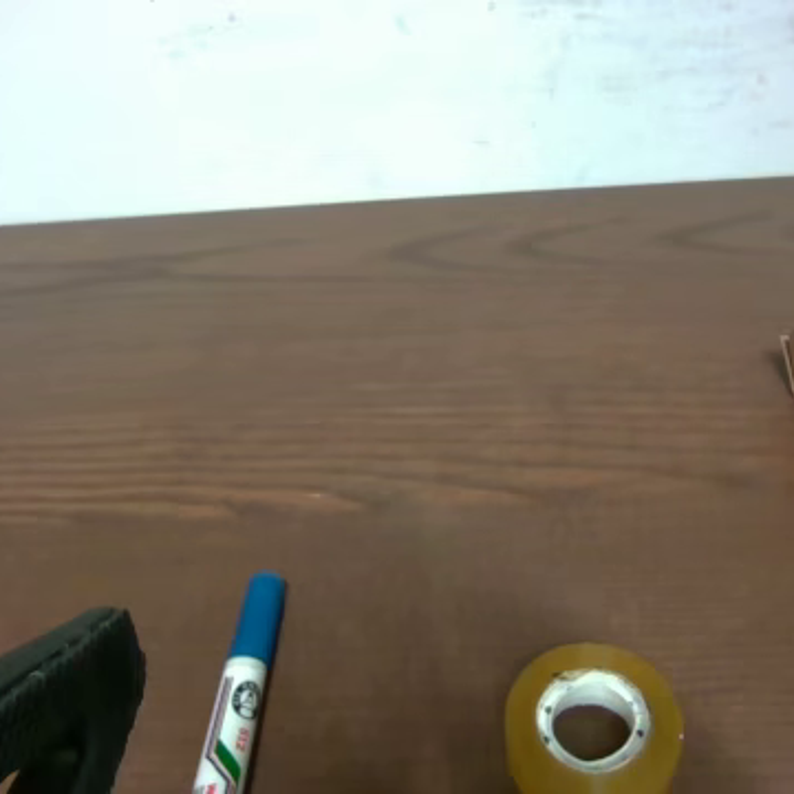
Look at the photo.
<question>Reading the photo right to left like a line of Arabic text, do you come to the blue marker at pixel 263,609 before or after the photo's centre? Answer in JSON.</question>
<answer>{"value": "after"}</answer>
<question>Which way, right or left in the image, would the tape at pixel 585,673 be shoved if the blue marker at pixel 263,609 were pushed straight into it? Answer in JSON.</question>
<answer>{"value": "right"}</answer>
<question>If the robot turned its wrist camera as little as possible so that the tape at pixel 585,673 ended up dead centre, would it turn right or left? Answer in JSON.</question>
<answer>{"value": "right"}</answer>
